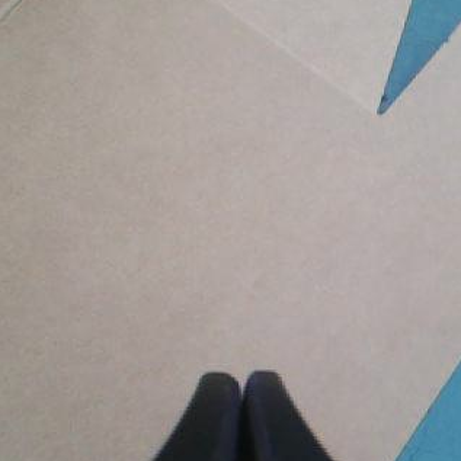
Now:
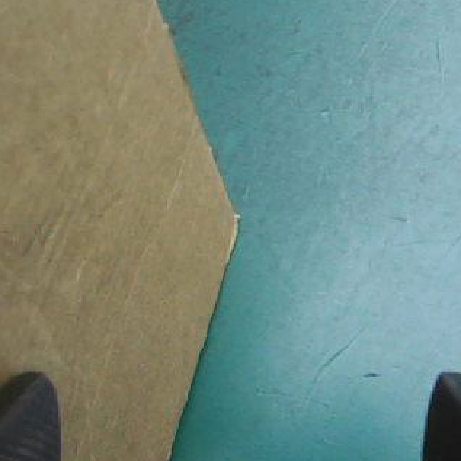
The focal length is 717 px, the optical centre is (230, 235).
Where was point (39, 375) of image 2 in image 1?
on the gripper
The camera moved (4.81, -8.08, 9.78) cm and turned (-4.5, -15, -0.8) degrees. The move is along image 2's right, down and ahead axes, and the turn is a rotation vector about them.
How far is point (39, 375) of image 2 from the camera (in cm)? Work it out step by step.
Match in image 1: it moves with the camera, so can't triangulate
Estimated depth ≈ 11.5 cm
